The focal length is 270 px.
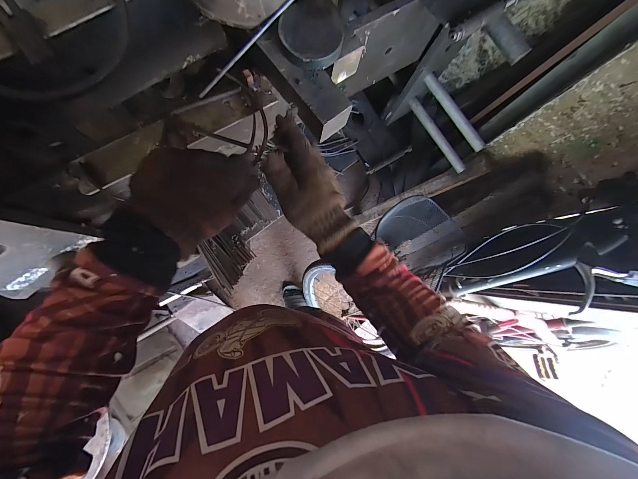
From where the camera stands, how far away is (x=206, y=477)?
0.171m

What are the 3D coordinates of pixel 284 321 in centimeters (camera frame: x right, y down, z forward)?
(-4.3, 10.5, 34.3)

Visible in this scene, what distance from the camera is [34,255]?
0.328 meters

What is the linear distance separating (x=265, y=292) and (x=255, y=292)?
1.74 inches

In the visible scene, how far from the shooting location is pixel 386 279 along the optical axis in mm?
329

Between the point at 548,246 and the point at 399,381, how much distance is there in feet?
1.538

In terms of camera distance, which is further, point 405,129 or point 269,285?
point 269,285

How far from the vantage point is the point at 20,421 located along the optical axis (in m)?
0.188

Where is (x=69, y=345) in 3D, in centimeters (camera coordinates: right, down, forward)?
(-19.7, 8.3, 21.3)

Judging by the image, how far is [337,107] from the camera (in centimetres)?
34.4

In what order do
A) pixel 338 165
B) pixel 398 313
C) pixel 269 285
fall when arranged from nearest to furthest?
pixel 398 313
pixel 338 165
pixel 269 285

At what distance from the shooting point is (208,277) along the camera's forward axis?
1.044 m

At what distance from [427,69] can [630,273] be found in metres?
0.542

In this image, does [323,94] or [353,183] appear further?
[353,183]

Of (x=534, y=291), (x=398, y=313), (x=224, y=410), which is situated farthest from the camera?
(x=534, y=291)

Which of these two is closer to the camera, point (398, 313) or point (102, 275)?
point (102, 275)

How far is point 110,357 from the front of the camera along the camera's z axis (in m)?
0.234

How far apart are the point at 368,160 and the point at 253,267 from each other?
2.347ft

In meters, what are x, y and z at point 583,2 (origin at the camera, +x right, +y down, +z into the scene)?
(0.591, -0.527, 0.601)

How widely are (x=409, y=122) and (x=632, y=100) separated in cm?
61.1

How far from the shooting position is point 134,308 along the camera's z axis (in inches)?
9.51

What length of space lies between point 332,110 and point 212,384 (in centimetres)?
33.3

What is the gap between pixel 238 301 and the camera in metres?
1.258
